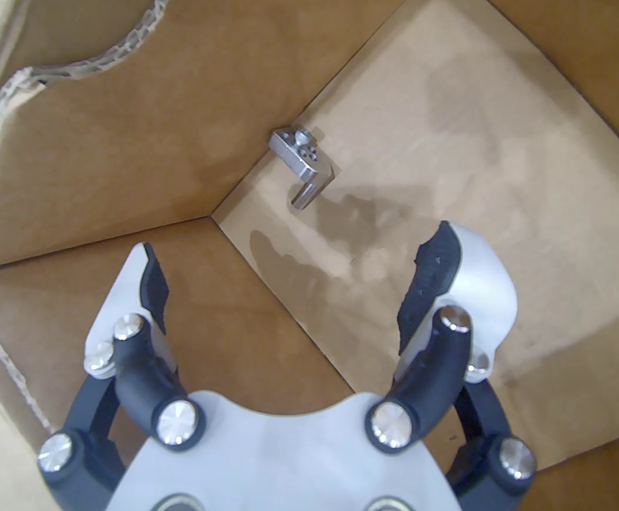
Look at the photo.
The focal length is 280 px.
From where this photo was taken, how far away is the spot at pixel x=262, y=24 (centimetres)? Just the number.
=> 9.2
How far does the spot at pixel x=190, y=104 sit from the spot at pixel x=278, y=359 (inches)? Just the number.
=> 6.1
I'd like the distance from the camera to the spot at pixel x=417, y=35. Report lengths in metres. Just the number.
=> 0.148
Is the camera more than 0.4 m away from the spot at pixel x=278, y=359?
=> no
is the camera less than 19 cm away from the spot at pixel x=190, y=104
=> yes
